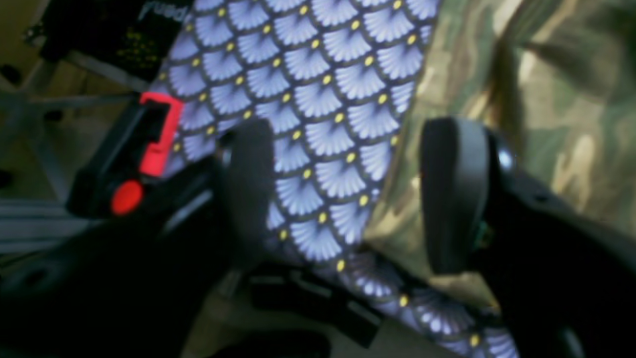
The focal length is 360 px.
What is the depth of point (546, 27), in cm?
16.8
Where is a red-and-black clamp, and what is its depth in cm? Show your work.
Pixel: (125, 167)
Endpoints: (87, 217), (175, 99)
Size in the image = √((175 - 87)² + (217 - 99)²) = 147 px
True size ≈ 9.2 cm
Distance from the camera = focal length × true size / size in the image = 360 × 9.2 / 147 = 22.5 cm
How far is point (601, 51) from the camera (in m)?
0.164
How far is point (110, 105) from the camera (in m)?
1.331
